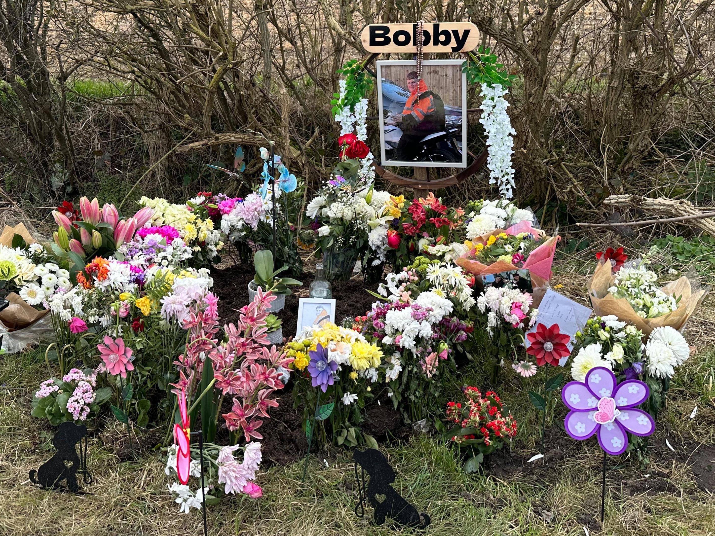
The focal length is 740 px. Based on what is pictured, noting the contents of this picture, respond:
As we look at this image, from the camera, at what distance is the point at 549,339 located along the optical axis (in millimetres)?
2633

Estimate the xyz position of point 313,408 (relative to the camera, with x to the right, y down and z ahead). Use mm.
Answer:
(-159, 506, 2663)

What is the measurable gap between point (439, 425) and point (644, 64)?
10.00 feet

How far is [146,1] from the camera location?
436 cm

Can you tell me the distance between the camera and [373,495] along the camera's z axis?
2334mm

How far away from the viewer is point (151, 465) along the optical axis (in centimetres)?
263

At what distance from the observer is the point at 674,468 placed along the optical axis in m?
2.64

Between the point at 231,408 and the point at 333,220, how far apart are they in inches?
44.3

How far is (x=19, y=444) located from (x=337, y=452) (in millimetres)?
1202

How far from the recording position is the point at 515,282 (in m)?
3.14

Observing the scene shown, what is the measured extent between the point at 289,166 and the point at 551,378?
261 cm

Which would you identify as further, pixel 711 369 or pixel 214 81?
pixel 214 81

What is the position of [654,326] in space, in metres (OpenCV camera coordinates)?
(1.08, 0.22, 2.74)

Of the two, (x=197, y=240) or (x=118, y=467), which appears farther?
(x=197, y=240)

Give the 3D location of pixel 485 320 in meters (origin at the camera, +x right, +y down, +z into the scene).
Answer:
(0.51, 0.21, 3.00)

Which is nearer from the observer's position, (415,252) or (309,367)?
(309,367)

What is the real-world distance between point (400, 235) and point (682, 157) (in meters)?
2.83

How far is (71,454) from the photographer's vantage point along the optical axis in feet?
8.02

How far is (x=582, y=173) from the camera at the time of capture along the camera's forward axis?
200 inches

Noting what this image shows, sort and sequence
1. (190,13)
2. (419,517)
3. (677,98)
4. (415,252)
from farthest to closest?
(677,98), (190,13), (415,252), (419,517)

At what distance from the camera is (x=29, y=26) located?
15.4ft

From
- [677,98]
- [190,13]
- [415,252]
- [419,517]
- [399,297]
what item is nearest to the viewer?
[419,517]

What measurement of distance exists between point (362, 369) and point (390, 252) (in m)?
1.08
